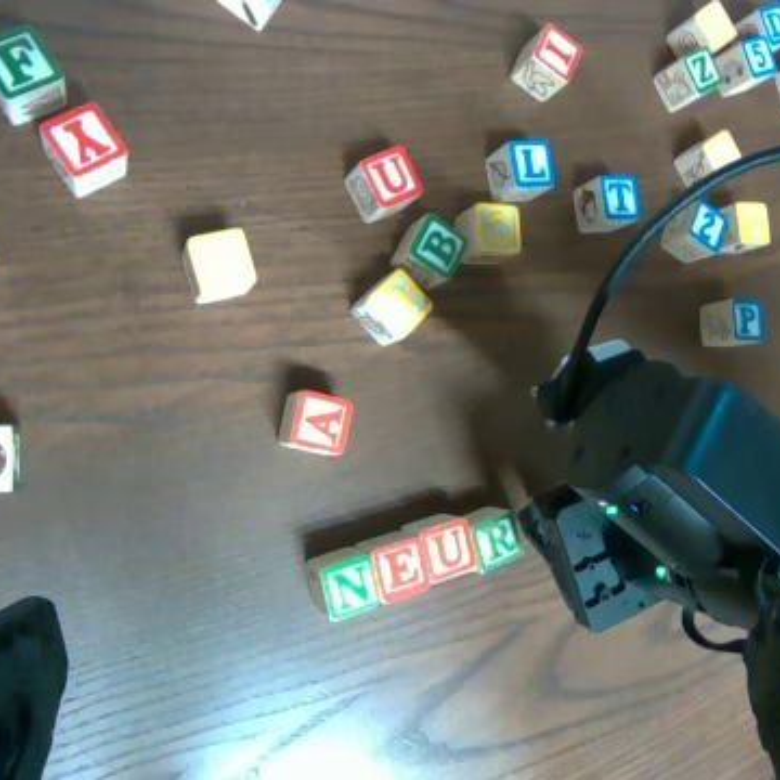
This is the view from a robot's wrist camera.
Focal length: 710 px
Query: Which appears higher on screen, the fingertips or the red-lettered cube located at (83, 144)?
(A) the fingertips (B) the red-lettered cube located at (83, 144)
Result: B
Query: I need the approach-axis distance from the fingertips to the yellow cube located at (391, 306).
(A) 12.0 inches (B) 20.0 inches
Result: A
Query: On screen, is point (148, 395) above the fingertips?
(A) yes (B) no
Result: A
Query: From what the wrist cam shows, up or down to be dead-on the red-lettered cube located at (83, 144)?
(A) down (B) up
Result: B
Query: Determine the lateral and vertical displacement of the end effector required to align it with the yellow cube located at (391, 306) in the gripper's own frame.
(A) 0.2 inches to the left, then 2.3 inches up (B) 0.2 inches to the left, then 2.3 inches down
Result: B
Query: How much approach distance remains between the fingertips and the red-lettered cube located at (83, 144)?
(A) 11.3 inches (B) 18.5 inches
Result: A
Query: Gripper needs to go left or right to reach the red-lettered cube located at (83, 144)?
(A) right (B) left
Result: B
